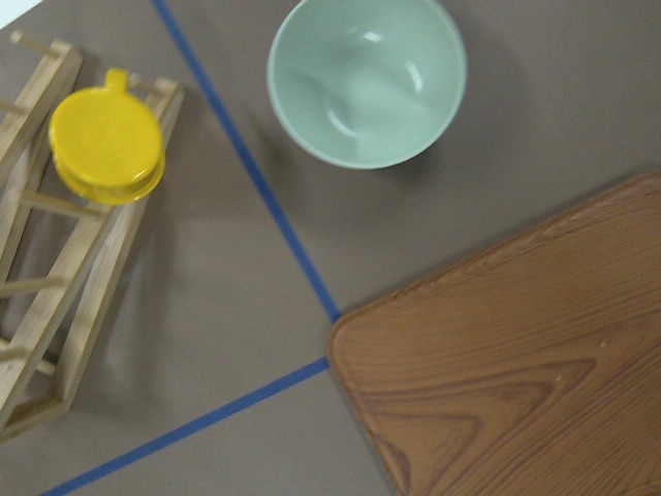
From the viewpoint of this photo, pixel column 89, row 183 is 0.309 m away.
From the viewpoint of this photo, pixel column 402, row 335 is 0.371 m away.
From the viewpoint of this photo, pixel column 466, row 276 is 0.363 m away.
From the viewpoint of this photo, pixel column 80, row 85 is 0.423 m away.
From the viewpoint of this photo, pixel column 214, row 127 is 0.405 m away.
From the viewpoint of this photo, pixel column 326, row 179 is 0.391 m away.
